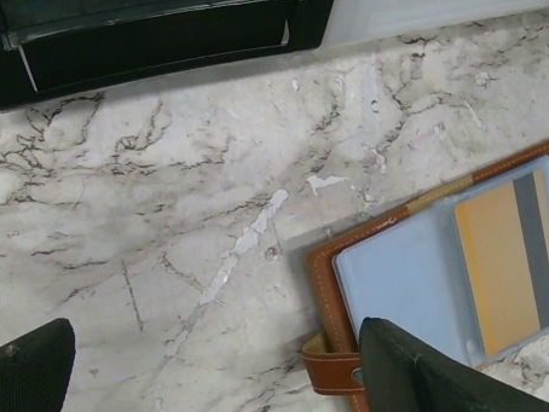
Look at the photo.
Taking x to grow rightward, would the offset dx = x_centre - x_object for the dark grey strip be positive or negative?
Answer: Negative.
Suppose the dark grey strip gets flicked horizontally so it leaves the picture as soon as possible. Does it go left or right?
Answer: Right.
